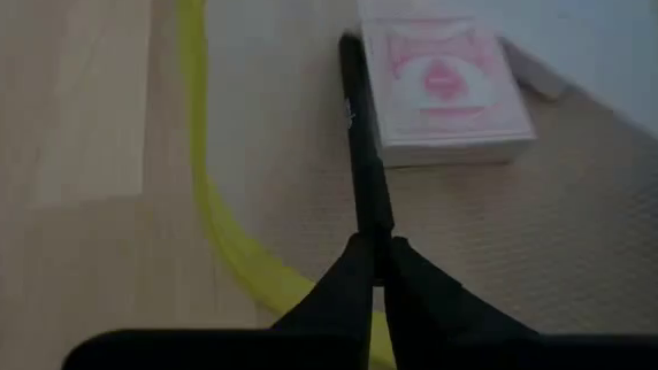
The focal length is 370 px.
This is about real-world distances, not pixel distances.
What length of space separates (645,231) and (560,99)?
3.00 inches

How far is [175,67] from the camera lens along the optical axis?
0.19m

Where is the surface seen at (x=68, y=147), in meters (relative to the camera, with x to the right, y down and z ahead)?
(-0.118, -0.017, 0.171)

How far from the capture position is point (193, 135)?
177 millimetres

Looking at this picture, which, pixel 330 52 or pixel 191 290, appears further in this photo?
pixel 330 52

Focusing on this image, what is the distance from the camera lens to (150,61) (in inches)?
7.70

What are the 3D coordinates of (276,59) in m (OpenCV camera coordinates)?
(-0.027, -0.066, 0.199)

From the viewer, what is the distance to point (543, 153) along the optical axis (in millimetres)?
181

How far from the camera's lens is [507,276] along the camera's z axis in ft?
0.50

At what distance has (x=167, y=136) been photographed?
17.6 centimetres

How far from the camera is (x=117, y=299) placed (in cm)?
14.3

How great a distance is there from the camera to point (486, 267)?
0.15 metres

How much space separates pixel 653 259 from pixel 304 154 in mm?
161

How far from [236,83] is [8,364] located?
0.475 ft

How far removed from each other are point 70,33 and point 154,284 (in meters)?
0.15

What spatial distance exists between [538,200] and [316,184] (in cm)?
10.3

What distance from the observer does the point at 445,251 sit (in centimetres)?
15.7

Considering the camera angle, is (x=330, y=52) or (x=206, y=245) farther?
(x=330, y=52)

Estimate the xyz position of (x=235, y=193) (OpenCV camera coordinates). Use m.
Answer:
(-0.041, 0.004, 0.164)

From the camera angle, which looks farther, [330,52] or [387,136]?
[330,52]
